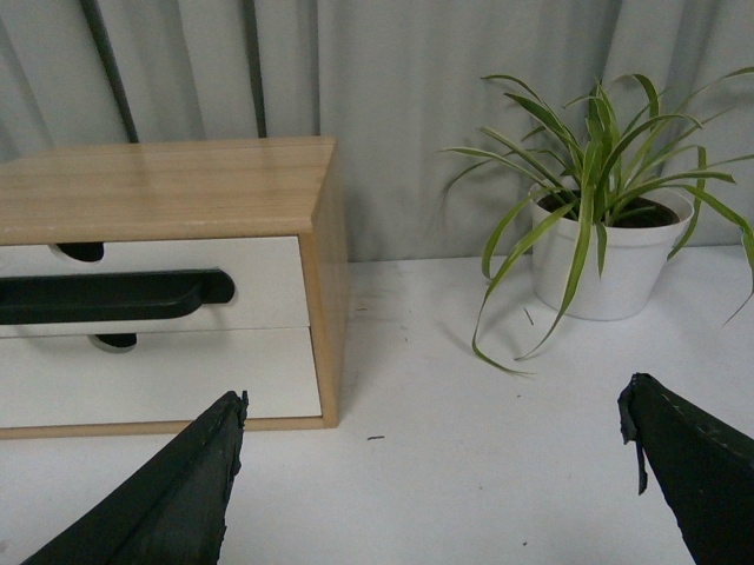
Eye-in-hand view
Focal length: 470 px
Q: To line up with the drawer @ x=59, y=381, should the gripper sidestep left or right?
A: Left.
Q: From the handle, which vertical direction in the image leads to the drawer @ x=59, y=381? Say up or down.
A: Down.
Q: Does the handle lie to the left of the claw here?
A: Yes.
